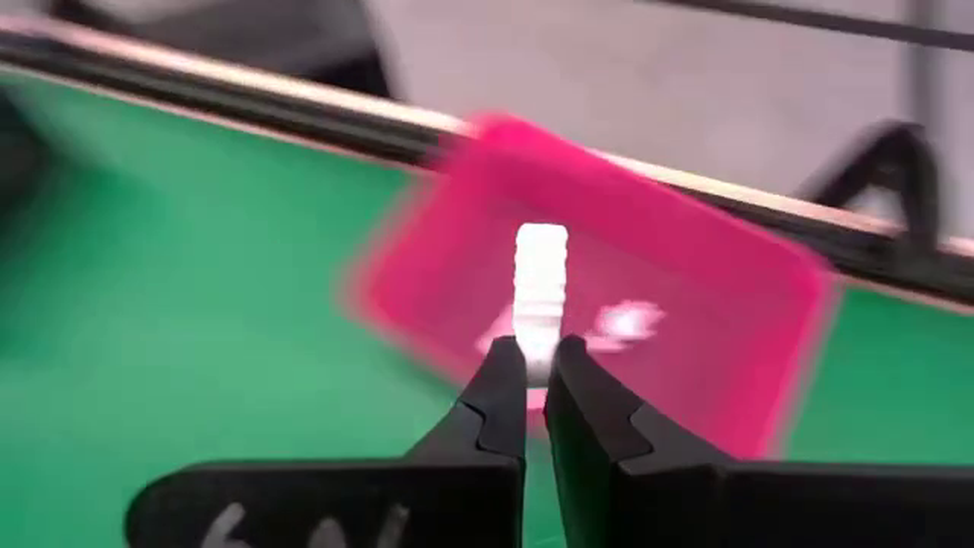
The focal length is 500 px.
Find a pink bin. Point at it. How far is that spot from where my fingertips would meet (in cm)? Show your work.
Where the fingertips would meet: at (537, 360), depth: about 10.9 cm
Pink bin: at (694, 306), depth: about 27.4 cm
Forward = object depth - fingertip depth = 27.4 - 10.9 = 16.5 cm
Right of the fingertips: about 10.4 cm
Down from the fingertips: about -0.2 cm
Distance = sqrt(forward^2 + right^2 + down^2) = sqrt(16.5^2 + 10.4^2 + (-0.2)^2) = 19.5 cm
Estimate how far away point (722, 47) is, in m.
1.24
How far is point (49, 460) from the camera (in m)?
0.29
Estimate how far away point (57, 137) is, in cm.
39.0
